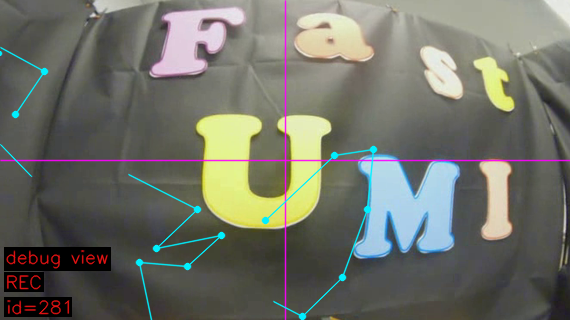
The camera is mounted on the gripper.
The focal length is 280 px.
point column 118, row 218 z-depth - 24.3 inches
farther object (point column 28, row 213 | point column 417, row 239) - point column 417, row 239
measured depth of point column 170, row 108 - 28.4 inches
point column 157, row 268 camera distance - 23.9 inches
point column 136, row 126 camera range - 27.4 inches
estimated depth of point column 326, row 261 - 26.5 inches
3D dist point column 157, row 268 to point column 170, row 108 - 19.8 inches
